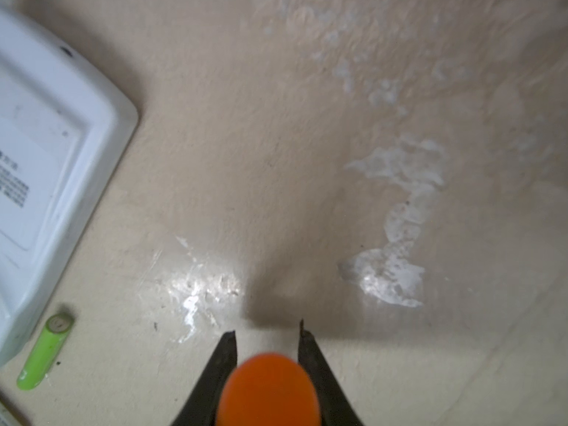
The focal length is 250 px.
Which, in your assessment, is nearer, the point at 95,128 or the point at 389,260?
the point at 95,128

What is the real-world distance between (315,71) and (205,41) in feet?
0.12

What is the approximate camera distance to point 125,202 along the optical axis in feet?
0.32

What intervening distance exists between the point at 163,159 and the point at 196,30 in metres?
0.04

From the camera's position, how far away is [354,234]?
95 millimetres

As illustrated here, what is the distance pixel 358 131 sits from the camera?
86 millimetres

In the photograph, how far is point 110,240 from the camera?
102mm

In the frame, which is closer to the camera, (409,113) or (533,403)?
(409,113)

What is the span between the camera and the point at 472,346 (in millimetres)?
104

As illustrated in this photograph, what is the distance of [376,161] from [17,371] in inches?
8.04

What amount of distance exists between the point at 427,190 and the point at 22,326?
172 millimetres

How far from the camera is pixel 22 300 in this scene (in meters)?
0.09

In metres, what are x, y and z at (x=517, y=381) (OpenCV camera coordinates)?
(0.091, 0.062, 0.106)

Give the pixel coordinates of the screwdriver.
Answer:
(268, 388)

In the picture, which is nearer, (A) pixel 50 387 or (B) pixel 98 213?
(B) pixel 98 213

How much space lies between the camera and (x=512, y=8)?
7.5 cm

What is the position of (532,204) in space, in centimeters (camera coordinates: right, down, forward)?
(8.2, -0.3, 8.9)

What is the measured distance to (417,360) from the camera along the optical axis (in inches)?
4.21
